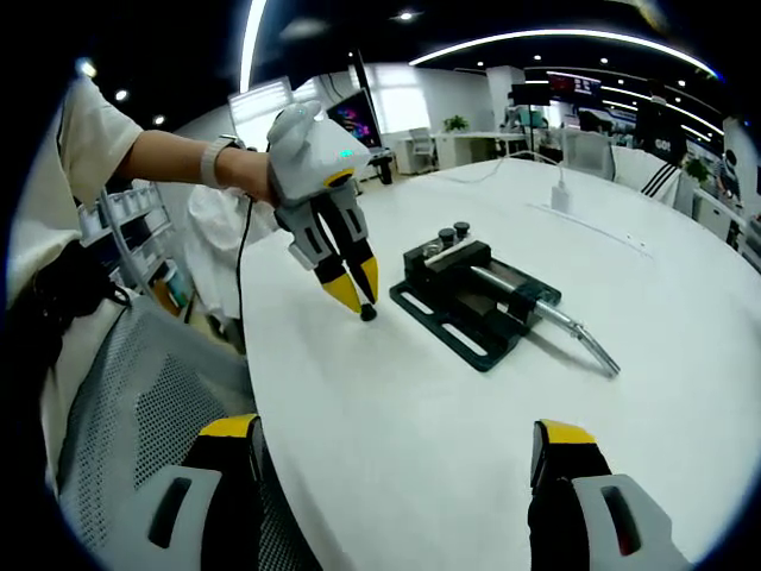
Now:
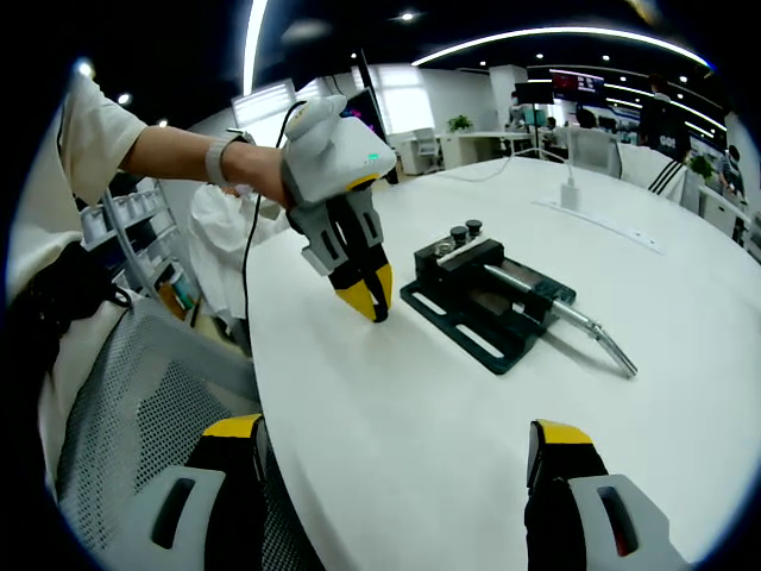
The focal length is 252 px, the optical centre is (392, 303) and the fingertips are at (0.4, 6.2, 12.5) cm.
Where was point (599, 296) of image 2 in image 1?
[587, 298]
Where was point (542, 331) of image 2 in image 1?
[526, 330]
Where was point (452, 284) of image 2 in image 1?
[439, 285]
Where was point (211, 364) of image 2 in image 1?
[206, 362]
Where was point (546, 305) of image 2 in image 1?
[529, 305]
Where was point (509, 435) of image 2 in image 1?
[495, 433]
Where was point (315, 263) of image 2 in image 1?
[301, 258]
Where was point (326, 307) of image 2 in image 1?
[315, 304]
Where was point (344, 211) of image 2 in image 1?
[328, 208]
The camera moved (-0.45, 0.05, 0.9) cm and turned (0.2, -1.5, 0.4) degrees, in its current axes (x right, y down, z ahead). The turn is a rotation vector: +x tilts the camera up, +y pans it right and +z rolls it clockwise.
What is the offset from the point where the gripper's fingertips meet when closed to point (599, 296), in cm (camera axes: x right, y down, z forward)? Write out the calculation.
In image 1: (587, 298)
Lens distortion: too large to triangulate
Depth ≈ 21.0 cm
Right of the camera ≈ 23.0 cm
Down from the camera ≈ -0.7 cm
Offset = (right, down, depth) − fingertips = (23.0, -0.7, 21.0) − (0.4, 6.2, 12.5) = (22.6, -6.9, 8.5) cm
Between the fingers? no
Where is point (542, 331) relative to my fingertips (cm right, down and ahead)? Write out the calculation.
In image 1: (526, 330)
Lens distortion: too large to triangulate
Depth ≈ 19.3 cm
Right of the camera ≈ 13.3 cm
Down from the camera ≈ 2.5 cm
Offset = (right, down, depth) − fingertips = (13.3, 2.5, 19.3) − (0.4, 6.2, 12.5) = (12.9, -3.7, 6.8) cm
Between the fingers? no
